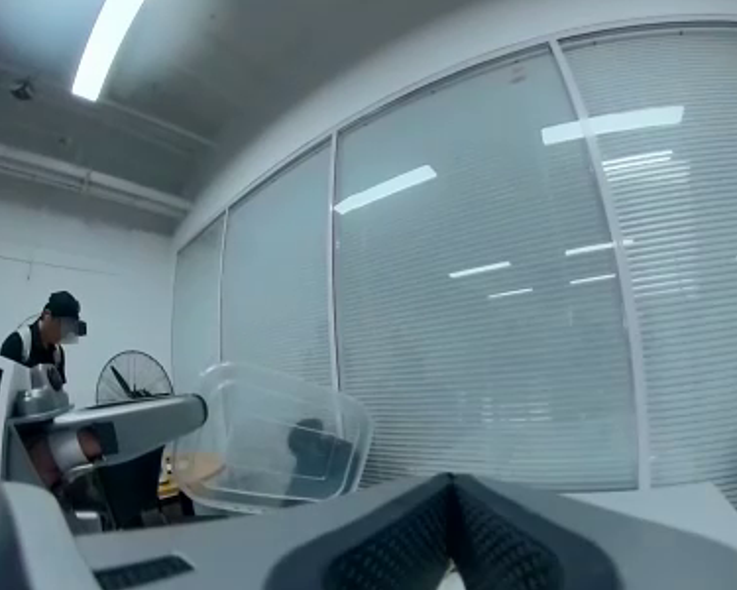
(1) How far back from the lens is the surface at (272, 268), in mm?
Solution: 1644mm
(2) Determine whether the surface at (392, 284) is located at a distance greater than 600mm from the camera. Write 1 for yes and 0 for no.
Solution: 1
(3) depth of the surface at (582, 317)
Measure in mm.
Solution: 678mm
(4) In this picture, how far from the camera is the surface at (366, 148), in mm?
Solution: 1356mm
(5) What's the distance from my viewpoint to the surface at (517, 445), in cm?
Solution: 73.2cm
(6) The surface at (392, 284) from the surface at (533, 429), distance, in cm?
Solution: 70.7cm
